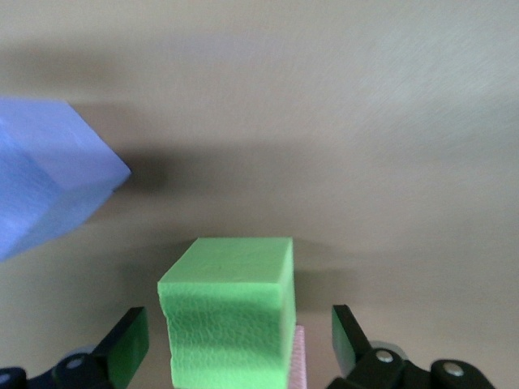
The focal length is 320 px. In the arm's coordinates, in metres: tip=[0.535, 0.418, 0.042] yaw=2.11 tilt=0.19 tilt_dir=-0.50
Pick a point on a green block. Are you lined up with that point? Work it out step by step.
Green block: at (228, 300)
Spot straight below the gripper: (240, 309)
Error right in the picture ≈ 0.000 m
Error up in the picture ≈ 0.019 m
Picture right, in the arm's axes = (cos(yaw), sin(yaw)) = (cos(2.11), sin(2.11)) = (-0.513, 0.858)
Picture up, in the arm's axes = (-sin(yaw), cos(yaw)) = (-0.858, -0.513)
Move = error right × picture right + error up × picture up = 0.000 × (-0.513, 0.858) + 0.019 × (-0.858, -0.513) = (-0.016, -0.010) m
New position = tip + move = (0.535, 0.418) + (-0.016, -0.010) = (0.519, 0.408) m
Length of the move = √((-0.016)² + (-0.010)²) = 0.019 m
Lined up (within 0.02 m)? 0.019 < 0.02, so yes
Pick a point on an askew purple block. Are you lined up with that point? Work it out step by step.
Askew purple block: at (60, 172)
Spot straight below the gripper: (240, 309)
Error right in the picture ≈ -0.085 m
Error up in the picture ≈ 0.074 m
Picture right, in the arm's axes = (cos(yaw), sin(yaw)) = (cos(2.11), sin(2.11)) = (-0.513, 0.858)
Picture up, in the arm's axes = (-sin(yaw), cos(yaw)) = (-0.858, -0.513)
Move = error right × picture right + error up × picture up = -0.085 × (-0.513, 0.858) + 0.074 × (-0.858, -0.513) = (-0.020, -0.111) m
New position = tip + move = (0.535, 0.418) + (-0.020, -0.111) = (0.515, 0.307) m
Length of the move = √((-0.020)² + (-0.111)²) = 0.113 m
Lined up (within 0.02 m)? 0.113 ≥ 0.02, so no
